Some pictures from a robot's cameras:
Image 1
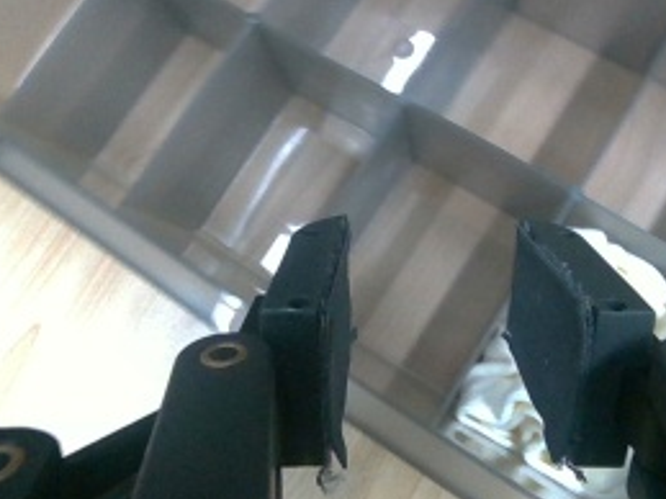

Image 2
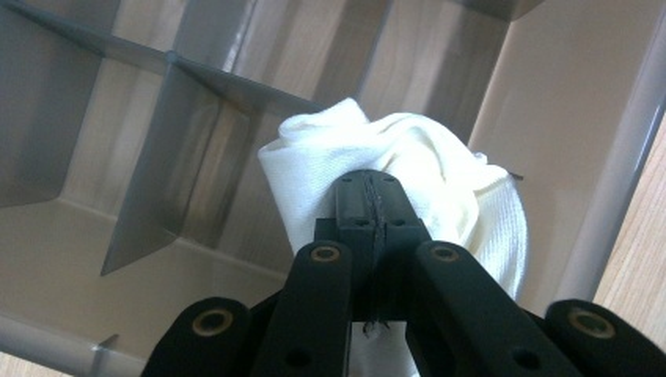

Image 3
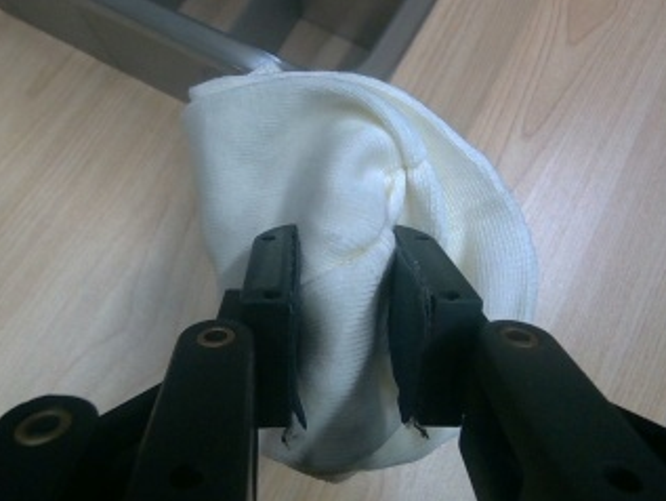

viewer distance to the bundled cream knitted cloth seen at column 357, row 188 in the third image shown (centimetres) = 9.9
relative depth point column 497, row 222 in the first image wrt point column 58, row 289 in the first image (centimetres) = -3.2
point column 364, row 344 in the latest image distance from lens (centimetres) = 9.5
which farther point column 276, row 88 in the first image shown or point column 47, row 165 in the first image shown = point column 276, row 88 in the first image shown
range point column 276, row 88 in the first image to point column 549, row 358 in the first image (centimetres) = 16.9
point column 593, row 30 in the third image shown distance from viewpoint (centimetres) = 24.0
